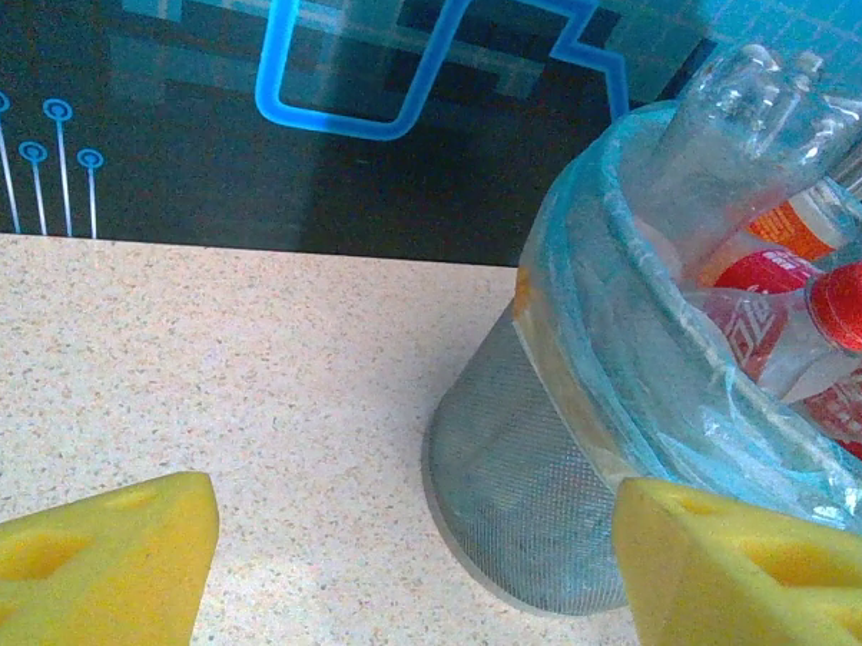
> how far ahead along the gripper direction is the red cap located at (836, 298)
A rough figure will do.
5 inches
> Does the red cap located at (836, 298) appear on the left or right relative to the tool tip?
right
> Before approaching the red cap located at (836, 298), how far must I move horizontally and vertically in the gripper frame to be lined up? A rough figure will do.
7 inches to the right; 1 inch down
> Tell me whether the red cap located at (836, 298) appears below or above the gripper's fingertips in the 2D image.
above
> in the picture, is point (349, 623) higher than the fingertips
no
